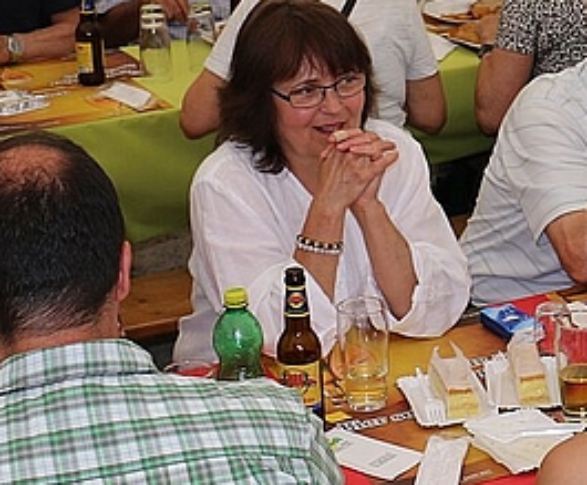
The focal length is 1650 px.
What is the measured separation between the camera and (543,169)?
332 centimetres

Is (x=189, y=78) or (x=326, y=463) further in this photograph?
(x=189, y=78)

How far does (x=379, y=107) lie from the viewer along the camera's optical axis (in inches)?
164

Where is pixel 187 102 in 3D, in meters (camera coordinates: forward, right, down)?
(4.00, -0.26, -0.34)

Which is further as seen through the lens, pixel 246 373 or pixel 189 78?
pixel 189 78

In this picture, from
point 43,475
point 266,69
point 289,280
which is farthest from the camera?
point 266,69

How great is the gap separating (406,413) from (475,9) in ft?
8.43

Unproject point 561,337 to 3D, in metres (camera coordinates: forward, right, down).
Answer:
(2.66, 0.43, 0.15)

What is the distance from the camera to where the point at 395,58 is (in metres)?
4.10

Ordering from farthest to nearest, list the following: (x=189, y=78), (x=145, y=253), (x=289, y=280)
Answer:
(x=145, y=253), (x=189, y=78), (x=289, y=280)

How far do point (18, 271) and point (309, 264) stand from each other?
1.20 meters

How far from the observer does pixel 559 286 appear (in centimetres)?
342

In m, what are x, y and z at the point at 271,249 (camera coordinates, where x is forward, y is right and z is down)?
(3.00, -0.04, 0.01)

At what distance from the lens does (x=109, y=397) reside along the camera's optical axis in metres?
1.64

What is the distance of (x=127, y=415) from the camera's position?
1636 millimetres

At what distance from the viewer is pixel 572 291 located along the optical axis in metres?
3.08

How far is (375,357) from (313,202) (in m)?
0.40

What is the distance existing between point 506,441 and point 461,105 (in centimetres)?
223

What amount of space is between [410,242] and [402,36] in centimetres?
112

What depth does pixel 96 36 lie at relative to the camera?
4363 mm

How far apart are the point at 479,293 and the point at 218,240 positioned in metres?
0.75

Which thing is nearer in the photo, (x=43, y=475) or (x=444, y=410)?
(x=43, y=475)

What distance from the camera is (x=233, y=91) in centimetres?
303
